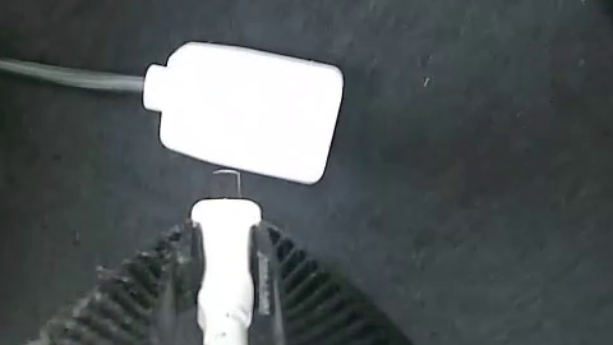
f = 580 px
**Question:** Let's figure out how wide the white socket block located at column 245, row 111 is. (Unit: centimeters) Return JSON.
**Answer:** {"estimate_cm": 3.3}

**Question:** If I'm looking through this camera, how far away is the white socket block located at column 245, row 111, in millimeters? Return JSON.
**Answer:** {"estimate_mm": 158}

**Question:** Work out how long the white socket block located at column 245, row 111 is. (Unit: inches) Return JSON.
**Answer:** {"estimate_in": 2.2}

